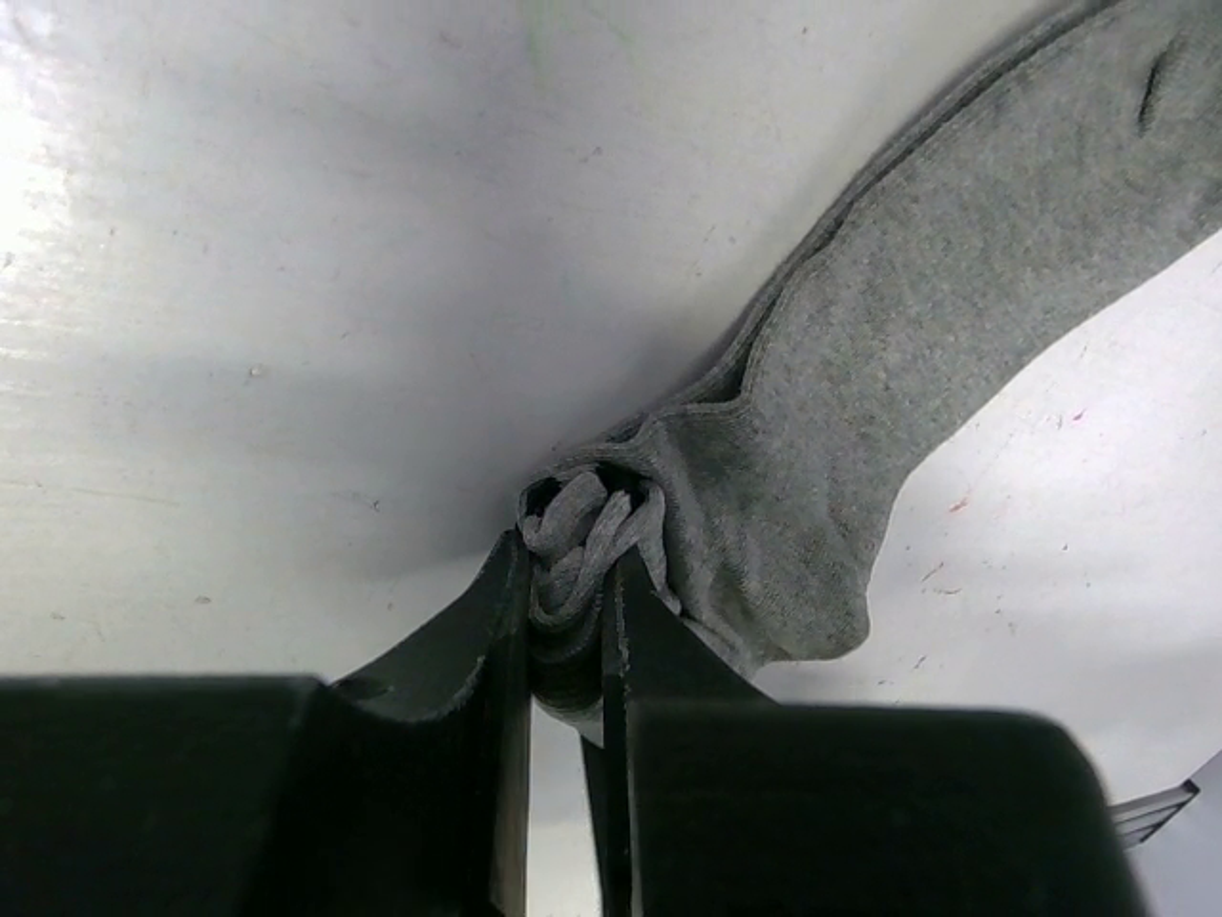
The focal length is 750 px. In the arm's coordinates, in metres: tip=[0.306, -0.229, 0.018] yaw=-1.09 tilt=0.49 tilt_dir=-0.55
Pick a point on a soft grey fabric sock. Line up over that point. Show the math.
Soft grey fabric sock: pixel (1058, 180)
Going straight down, the gripper lands at: (578, 552)
Error right in the picture ≈ 0.103 m
Error up in the picture ≈ 0.061 m
Picture right, in the arm's axes = (cos(yaw), sin(yaw)) = (cos(-1.09), sin(-1.09)) = (0.462, -0.887)
Picture up, in the arm's axes = (-sin(yaw), cos(yaw)) = (0.887, 0.462)
Move = error right × picture right + error up × picture up = 0.103 × (0.462, -0.887) + 0.061 × (0.887, 0.462) = (0.102, -0.063) m
New position = tip + move = (0.306, -0.229) + (0.102, -0.063) = (0.408, -0.292) m
Distance to move = √(0.102² + (-0.063)²) = 0.120 m
Already lined up (within 0.02 m)? 0.120 ≥ 0.02, so no
